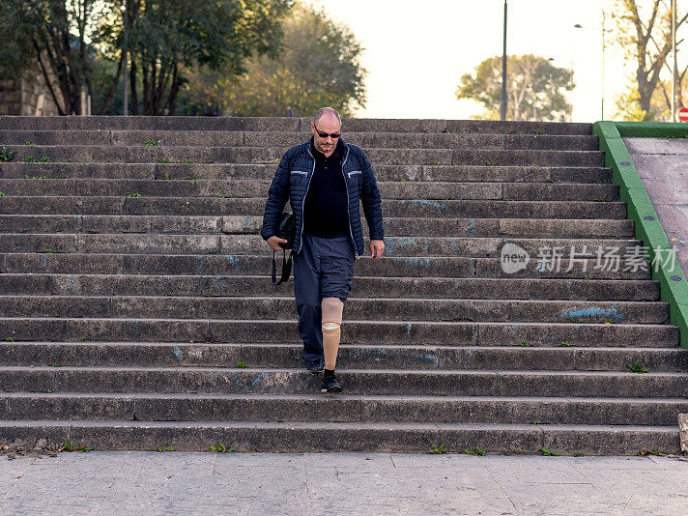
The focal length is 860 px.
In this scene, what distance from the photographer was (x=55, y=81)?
22.9 m

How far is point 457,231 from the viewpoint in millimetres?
8498

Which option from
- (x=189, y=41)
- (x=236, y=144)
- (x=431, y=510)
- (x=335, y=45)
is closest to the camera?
(x=431, y=510)

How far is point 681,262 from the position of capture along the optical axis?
786cm

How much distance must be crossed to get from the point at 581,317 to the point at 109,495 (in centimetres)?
423

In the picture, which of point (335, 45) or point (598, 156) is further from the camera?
point (335, 45)

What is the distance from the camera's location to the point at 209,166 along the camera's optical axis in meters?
9.41

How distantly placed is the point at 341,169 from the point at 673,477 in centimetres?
296

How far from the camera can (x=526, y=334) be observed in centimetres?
699

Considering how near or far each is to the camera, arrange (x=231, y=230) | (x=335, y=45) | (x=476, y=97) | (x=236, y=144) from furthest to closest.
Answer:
(x=476, y=97) → (x=335, y=45) → (x=236, y=144) → (x=231, y=230)

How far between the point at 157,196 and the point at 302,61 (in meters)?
35.1

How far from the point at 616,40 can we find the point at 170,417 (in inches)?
1230

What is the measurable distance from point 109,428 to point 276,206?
1931mm

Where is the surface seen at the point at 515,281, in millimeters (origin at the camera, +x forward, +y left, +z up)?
(7564, -1505, -208)

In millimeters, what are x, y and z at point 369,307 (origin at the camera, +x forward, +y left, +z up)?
(7212, -215, -418)

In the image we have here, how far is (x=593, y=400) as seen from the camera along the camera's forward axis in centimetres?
633

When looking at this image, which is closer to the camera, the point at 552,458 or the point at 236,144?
the point at 552,458

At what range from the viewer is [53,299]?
280 inches

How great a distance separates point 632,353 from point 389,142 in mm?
4417

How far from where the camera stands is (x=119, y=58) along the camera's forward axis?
2391 centimetres

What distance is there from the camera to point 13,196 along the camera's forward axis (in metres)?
8.74

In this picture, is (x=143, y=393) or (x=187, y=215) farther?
(x=187, y=215)

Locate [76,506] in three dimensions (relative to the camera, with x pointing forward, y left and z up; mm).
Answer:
(4514, 1413, -1316)
